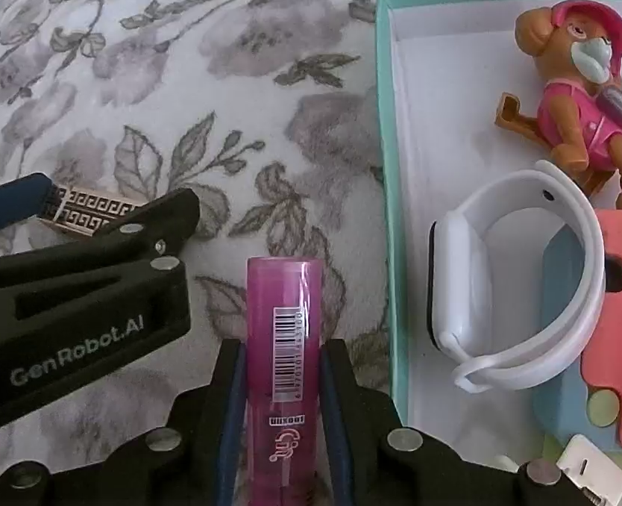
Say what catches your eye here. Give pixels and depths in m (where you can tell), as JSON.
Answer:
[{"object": "bar", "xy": [91, 216]}, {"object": "blanket", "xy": [195, 42], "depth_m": 0.224}, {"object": "tube", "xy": [281, 382], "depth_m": 0.116}]

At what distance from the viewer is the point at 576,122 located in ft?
0.399

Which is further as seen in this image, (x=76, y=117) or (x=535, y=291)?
(x=76, y=117)

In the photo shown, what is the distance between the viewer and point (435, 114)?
16.6cm

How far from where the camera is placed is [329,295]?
0.156 m

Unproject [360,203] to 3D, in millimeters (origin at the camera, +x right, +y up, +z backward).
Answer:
(18, 18, -165)

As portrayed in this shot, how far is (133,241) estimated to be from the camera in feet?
0.394

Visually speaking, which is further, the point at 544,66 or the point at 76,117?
the point at 76,117

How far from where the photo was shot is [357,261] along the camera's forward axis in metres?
0.157

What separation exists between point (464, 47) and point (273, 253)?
4.63 inches

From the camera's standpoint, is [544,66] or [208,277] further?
[208,277]

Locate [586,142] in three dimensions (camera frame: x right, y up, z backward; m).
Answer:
(0.088, 0.033, -0.123)

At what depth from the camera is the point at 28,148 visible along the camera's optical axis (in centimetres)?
23.5

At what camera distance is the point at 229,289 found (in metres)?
0.166

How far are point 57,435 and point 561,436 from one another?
0.603 feet

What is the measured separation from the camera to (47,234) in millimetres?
202

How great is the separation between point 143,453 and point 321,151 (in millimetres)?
134

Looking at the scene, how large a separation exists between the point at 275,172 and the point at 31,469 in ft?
0.460
